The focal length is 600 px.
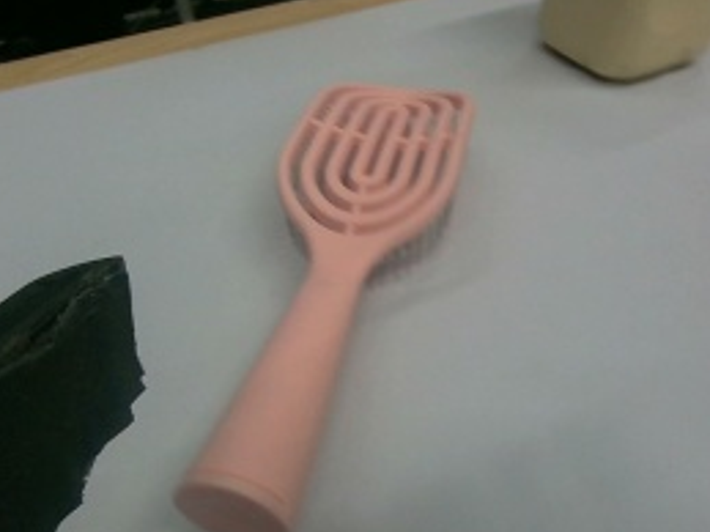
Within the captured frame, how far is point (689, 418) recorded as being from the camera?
187mm

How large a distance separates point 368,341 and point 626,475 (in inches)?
3.70

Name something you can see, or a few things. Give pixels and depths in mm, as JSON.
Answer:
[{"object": "pink brush", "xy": [349, 267], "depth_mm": 213}]

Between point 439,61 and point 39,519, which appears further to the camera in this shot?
point 439,61

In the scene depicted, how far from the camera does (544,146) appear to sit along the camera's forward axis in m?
0.299

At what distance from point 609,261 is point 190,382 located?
0.169 meters

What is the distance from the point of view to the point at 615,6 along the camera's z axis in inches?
12.31

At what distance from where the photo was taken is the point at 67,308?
0.075 metres

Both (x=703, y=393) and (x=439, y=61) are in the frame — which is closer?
(x=703, y=393)

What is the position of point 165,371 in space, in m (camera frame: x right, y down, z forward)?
(-0.067, 0.038, 0.214)

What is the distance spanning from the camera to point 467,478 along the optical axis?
178 millimetres

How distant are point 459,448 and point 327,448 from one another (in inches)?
1.63

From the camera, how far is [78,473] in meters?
0.075

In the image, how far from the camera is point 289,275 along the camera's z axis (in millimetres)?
245

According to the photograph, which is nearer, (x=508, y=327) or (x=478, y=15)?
(x=508, y=327)

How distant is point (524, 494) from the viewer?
6.84 inches

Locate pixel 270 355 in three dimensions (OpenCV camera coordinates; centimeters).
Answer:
(-2.5, 2.7, 18.0)

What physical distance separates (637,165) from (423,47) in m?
0.169
